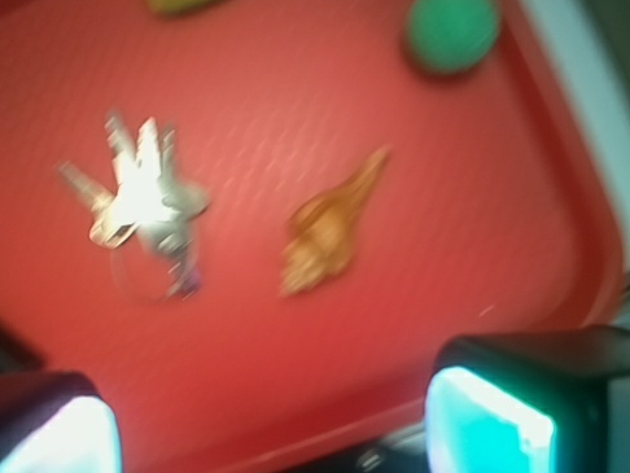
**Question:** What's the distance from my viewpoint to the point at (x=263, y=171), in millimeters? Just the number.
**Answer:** 217

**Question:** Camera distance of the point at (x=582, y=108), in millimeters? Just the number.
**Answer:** 225

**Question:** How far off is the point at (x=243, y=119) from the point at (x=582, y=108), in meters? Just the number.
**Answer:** 0.175

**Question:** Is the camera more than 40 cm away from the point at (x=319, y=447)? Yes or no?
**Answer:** No.

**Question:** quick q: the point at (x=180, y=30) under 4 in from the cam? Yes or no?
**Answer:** No.

